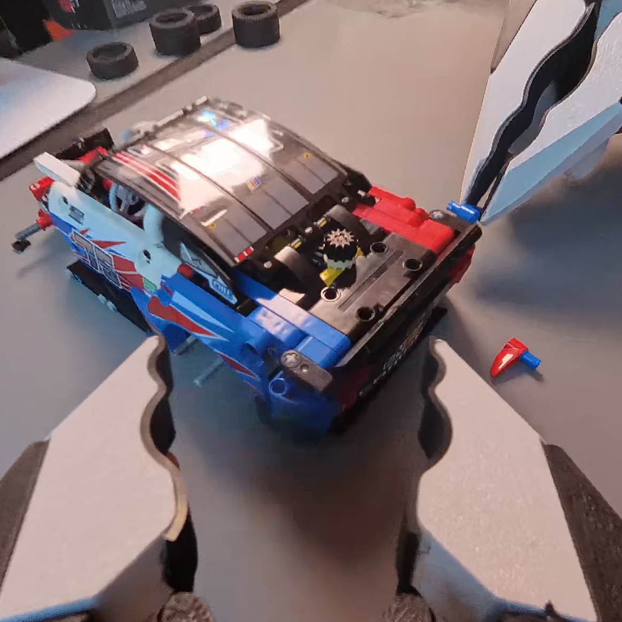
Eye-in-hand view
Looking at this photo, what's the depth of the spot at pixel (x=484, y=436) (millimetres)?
Roughly 89 mm from the viewpoint.
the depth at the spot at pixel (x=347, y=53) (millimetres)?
About 424 mm from the camera.
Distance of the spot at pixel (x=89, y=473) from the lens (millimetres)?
Its depth is about 76 mm.
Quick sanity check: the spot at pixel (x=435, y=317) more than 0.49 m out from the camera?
No.
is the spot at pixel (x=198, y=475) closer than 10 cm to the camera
No.
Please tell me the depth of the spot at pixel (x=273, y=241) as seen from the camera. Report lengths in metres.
Its depth is about 0.175 m.
